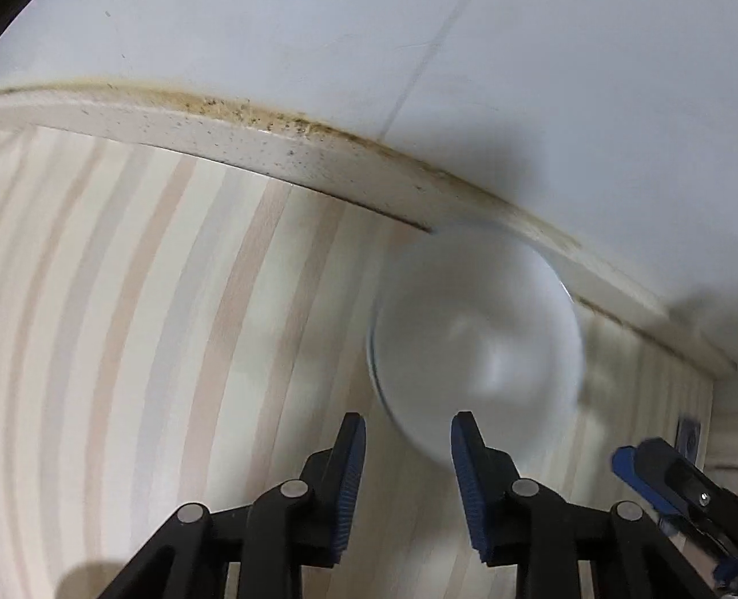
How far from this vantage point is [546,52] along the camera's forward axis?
10.1 cm

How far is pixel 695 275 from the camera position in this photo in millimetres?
191

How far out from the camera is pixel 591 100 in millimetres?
113

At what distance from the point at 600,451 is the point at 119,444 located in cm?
34.6

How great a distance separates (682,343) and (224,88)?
1.570 ft

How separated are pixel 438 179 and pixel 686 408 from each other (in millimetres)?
412

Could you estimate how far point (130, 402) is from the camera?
15.0 centimetres

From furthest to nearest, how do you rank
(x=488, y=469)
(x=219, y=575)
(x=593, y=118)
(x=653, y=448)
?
(x=653, y=448)
(x=593, y=118)
(x=488, y=469)
(x=219, y=575)

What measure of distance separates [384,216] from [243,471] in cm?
16.7

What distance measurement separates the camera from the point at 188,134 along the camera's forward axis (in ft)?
0.598

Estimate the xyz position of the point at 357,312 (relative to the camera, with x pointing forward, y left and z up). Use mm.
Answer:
(195, 7, -7)

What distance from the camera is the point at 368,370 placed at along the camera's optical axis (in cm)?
19.0

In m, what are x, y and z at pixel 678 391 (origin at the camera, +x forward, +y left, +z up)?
(0.279, -0.359, -0.100)

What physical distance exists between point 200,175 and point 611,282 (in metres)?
0.295

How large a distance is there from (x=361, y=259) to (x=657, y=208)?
18.5cm

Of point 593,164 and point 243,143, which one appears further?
point 243,143

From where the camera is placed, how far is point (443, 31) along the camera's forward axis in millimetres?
109

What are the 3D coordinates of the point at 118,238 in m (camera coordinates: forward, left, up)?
(0.165, 0.148, 0.039)

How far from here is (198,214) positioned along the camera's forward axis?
182 millimetres

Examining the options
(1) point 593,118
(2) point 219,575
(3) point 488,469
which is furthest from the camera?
(1) point 593,118

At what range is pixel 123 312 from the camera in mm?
159
